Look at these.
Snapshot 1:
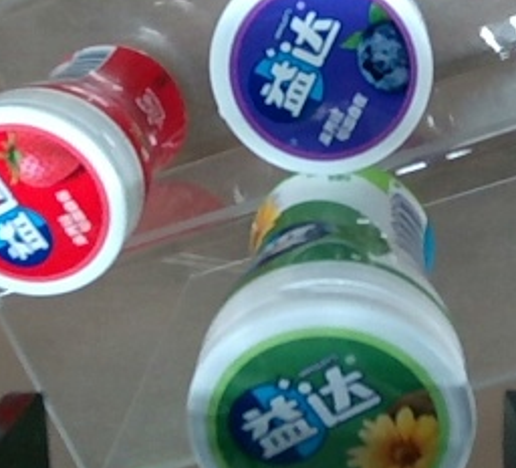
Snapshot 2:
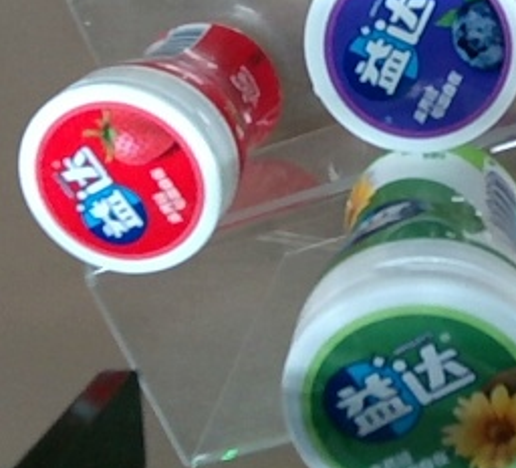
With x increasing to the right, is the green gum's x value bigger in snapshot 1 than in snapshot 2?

no

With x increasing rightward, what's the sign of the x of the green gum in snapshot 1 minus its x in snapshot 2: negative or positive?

negative

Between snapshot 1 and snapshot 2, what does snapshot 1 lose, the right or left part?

left

